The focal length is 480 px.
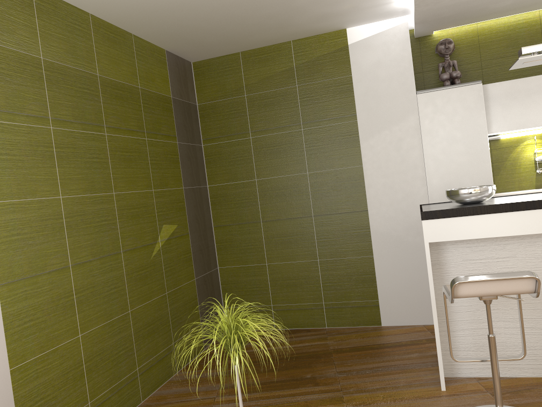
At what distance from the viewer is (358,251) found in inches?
175

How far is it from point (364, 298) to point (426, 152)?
1.44 metres

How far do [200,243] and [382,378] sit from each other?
6.82ft

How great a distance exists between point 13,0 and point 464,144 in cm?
349

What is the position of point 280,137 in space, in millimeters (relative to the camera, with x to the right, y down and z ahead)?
(88, -631, 4585)

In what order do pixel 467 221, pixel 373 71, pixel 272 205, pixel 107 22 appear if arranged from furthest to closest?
pixel 272 205, pixel 373 71, pixel 107 22, pixel 467 221

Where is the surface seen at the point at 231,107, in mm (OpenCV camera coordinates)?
(-388, -950, 4705)

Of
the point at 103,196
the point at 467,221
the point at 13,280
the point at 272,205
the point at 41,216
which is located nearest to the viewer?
the point at 13,280

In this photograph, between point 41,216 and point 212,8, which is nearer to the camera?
point 41,216

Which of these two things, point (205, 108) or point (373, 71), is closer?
point (373, 71)

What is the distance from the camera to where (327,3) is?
367cm

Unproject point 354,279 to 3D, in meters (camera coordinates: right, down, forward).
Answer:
(0.78, 0.71, 4.47)

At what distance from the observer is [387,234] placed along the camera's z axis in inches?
171

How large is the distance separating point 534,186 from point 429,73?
1433mm

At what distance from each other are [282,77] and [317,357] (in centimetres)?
255

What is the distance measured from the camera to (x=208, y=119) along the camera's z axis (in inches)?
188

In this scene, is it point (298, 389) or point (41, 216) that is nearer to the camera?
point (41, 216)

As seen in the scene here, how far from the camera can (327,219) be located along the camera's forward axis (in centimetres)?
450

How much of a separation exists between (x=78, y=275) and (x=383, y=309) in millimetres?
2728

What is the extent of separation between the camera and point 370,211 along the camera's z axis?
4382mm

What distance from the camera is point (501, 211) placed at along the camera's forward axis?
9.27 ft

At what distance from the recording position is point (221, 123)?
475 cm

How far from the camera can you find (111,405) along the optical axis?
3.07m
